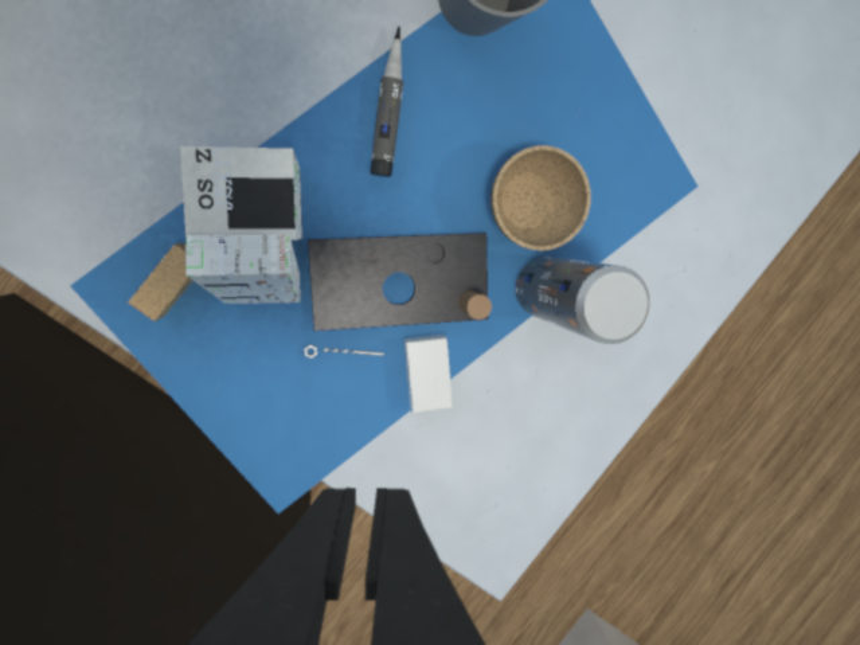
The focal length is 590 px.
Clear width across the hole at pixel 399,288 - 2.8 cm
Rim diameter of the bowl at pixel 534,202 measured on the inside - 7.5 cm
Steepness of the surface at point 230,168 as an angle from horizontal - 0 deg
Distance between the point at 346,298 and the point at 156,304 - 14.1 cm
